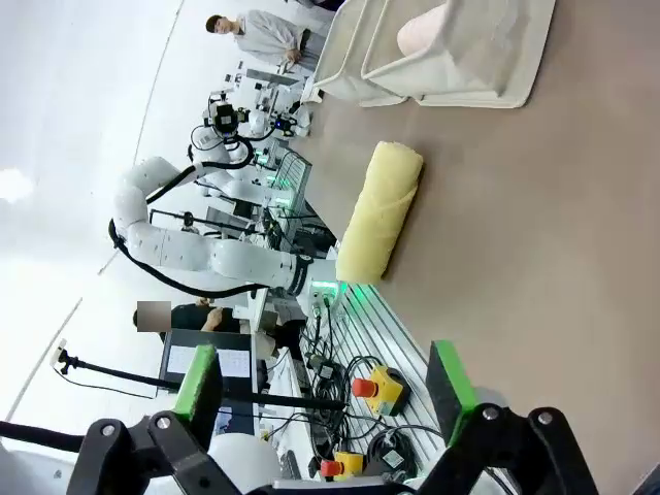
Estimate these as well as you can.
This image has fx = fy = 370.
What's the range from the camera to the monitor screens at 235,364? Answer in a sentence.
The z-distance from the camera to the monitor screens at 235,364 is 1.34m.
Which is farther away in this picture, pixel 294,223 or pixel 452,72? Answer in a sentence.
Of the two, pixel 294,223 and pixel 452,72, the farther is pixel 294,223.
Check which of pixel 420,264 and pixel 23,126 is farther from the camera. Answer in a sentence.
In terms of distance to the camera, between pixel 420,264 and pixel 23,126 the larger belongs to pixel 23,126.
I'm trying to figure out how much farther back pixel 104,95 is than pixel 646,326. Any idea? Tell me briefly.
With pixel 646,326 set to zero depth, pixel 104,95 sits at 3.69m.
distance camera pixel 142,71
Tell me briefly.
From the viewpoint of this photo, pixel 142,71 is 3.96m away.
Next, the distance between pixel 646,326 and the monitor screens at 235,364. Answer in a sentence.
The real-world distance between pixel 646,326 and the monitor screens at 235,364 is approximately 1.33m.
